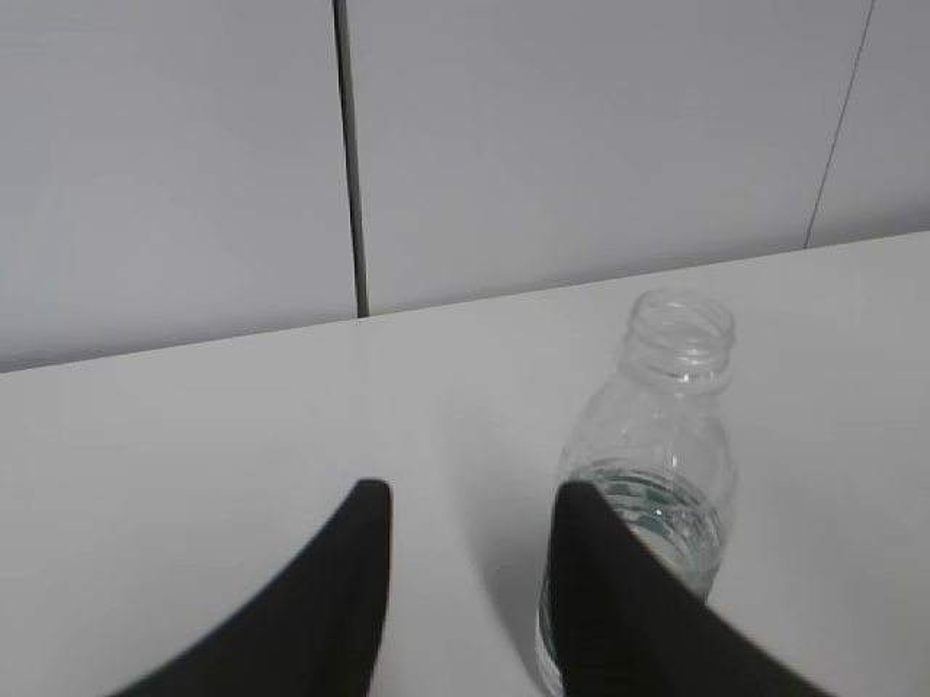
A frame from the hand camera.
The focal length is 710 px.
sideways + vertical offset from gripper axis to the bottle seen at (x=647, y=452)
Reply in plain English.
The in-plane displacement from the gripper axis to the bottle seen at (x=647, y=452) amounts to 52 mm right and 41 mm down.
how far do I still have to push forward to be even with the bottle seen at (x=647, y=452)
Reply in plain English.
88 mm forward.
